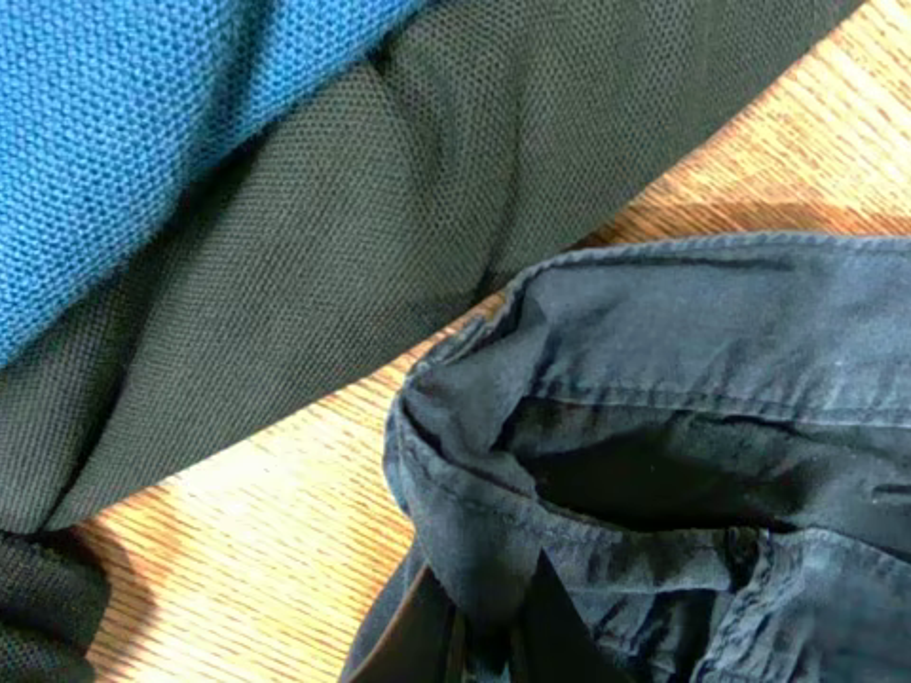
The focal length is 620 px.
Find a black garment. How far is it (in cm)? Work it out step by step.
Pixel: (483, 141)
Edge pixels: (271, 130), (425, 335)
Size in the image = sqrt((425 - 271)**2 + (335 - 130)**2) = 256 px
Actual size ~ 3.7 cm
Distance from the camera = focal length * actual size / size in the image = 620 * 3.7 / 256 = 9.0 cm
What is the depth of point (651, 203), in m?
0.112
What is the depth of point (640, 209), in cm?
11.2
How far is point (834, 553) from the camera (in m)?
0.132
